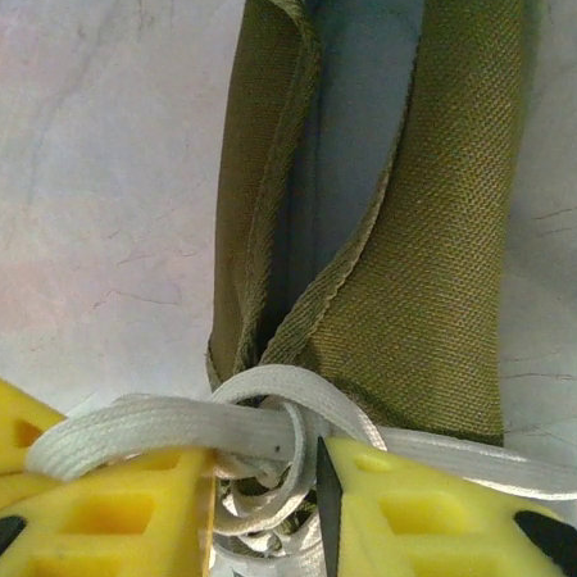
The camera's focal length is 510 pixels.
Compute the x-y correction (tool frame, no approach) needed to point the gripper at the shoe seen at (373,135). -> Slide 27 millimetres right and 48 millimetres up.
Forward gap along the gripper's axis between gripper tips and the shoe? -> 59 millimetres along the approach axis.
